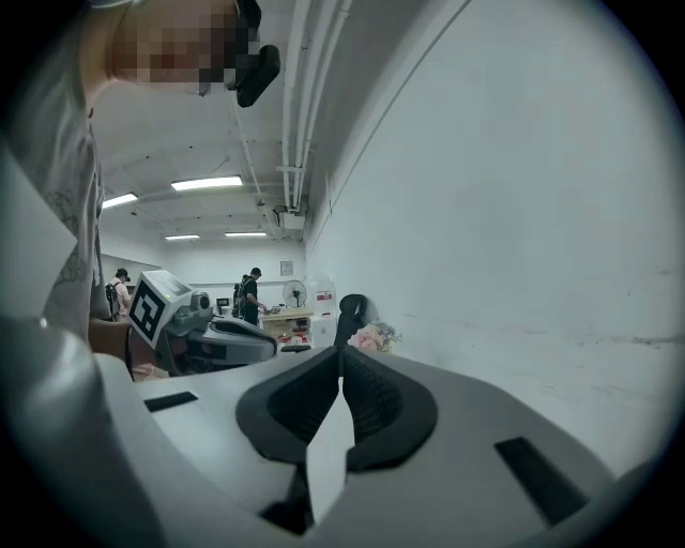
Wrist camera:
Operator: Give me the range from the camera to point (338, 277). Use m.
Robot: 1.742 m from the camera.
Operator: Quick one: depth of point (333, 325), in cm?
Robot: I'd estimate 183.7 cm.
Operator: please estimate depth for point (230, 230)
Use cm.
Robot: It's roughly 449.0 cm from the lens.
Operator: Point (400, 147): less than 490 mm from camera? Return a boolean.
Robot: false
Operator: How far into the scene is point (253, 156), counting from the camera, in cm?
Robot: 229.3 cm, roughly.
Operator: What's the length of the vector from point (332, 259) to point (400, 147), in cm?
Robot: approx 146.8 cm
